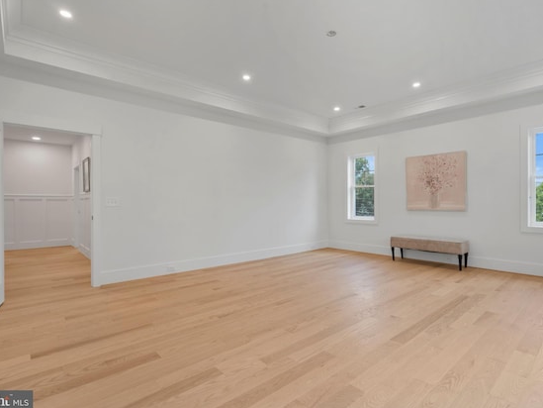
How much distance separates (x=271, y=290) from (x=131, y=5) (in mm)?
3459

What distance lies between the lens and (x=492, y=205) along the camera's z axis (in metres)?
4.81

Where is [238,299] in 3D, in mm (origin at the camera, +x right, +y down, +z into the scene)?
(-376, 1116, 3512)

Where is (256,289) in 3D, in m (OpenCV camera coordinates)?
(-0.19, 1.11, 3.90)

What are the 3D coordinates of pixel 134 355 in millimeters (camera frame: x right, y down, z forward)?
(-1013, 1116, 2251)

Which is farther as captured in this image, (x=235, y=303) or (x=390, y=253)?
(x=390, y=253)

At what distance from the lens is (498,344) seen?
232 centimetres

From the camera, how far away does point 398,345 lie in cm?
233

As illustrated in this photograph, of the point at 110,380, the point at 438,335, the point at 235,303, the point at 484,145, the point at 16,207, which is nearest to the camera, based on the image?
the point at 110,380

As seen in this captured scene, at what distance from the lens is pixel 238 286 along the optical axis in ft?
13.3

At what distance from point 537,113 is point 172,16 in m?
5.23

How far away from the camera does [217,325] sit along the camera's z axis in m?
2.78

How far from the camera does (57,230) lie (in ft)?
26.1

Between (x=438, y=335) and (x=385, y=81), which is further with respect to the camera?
(x=385, y=81)

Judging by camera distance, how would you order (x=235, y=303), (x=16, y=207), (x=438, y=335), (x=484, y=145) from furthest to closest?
(x=16, y=207)
(x=484, y=145)
(x=235, y=303)
(x=438, y=335)

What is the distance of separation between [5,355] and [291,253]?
16.0 feet

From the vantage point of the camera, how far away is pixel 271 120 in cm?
590

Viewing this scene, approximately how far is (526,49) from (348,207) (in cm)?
416

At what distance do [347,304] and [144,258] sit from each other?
3026mm

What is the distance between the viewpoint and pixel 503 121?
4673 mm

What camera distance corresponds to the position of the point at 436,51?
12.3 ft

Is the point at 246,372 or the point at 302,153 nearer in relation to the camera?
the point at 246,372

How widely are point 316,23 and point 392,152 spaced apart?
3.69m
